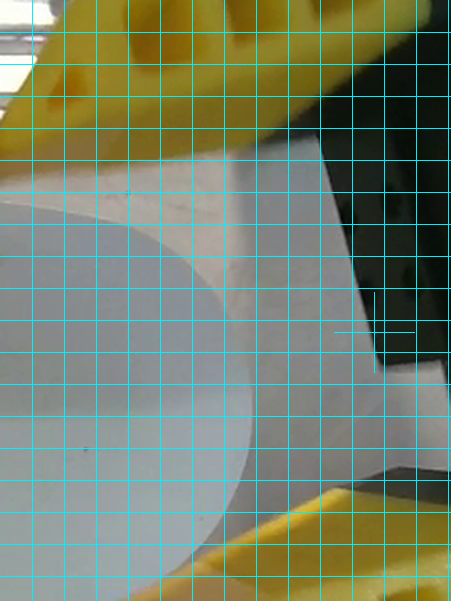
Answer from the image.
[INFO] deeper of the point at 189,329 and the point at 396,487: the point at 396,487
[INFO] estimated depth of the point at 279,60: 10.7 cm
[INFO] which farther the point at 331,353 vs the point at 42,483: the point at 331,353
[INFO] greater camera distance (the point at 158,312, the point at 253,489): the point at 253,489
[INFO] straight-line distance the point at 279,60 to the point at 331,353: 34.8 cm
